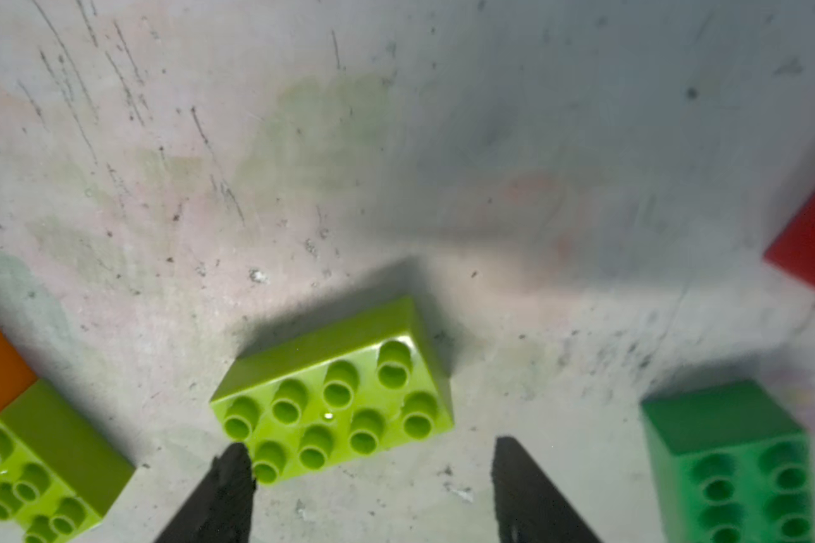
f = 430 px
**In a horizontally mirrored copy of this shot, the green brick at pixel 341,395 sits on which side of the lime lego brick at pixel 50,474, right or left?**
left

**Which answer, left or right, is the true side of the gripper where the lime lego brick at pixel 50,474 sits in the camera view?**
left

